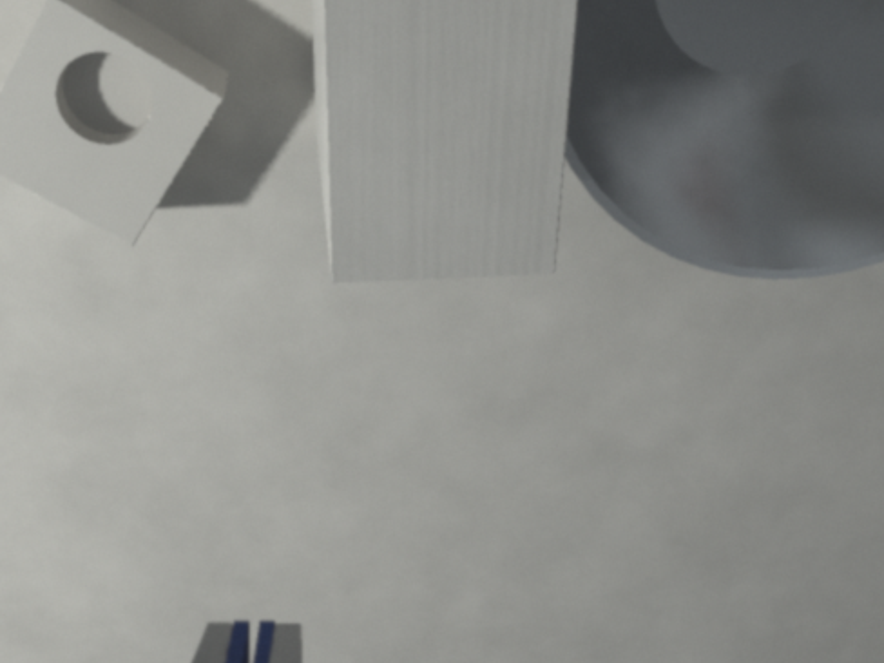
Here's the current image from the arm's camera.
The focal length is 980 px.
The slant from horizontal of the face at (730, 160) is 45°.
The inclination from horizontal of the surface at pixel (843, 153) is 45°.
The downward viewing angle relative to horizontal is 60°.
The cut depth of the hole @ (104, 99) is 1.3 centimetres.
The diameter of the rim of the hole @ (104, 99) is 3.3 centimetres.
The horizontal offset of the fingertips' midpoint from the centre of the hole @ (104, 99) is 6.0 centimetres.
